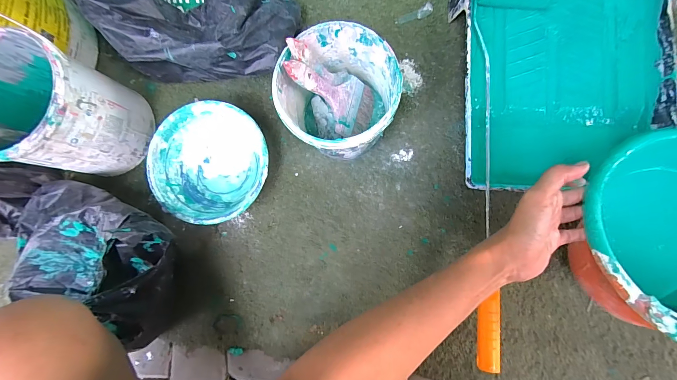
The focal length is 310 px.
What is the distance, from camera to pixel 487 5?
0.51 metres

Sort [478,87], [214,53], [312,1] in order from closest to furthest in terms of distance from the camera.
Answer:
[214,53]
[478,87]
[312,1]

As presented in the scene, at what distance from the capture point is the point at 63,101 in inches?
16.10

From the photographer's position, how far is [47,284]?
0.49 meters

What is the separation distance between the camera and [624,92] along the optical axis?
48.5 centimetres

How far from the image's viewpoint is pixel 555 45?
0.50 metres

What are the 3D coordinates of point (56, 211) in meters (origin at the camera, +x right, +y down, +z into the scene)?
(-0.416, 0.032, 0.453)

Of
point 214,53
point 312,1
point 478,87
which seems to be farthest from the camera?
point 312,1

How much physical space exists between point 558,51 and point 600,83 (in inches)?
3.31

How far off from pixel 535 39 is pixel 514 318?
459mm

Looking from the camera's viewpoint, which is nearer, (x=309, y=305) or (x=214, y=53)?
(x=214, y=53)

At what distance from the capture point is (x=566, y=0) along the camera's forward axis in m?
0.49

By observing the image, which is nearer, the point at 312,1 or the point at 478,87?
the point at 478,87

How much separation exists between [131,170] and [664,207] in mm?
847

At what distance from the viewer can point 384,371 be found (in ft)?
0.80

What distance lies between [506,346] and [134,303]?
1.880 ft

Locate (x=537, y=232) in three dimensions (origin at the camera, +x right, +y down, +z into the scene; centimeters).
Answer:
(17.5, 3.7, 27.0)

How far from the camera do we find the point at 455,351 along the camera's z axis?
1.663 ft

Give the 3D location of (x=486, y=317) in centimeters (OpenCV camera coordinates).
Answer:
(20.0, 17.3, 41.6)

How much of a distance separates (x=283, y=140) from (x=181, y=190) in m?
0.20

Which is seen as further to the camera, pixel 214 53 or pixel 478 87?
pixel 478 87

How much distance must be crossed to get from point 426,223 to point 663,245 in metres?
0.29

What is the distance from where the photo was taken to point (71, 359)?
0.29 m
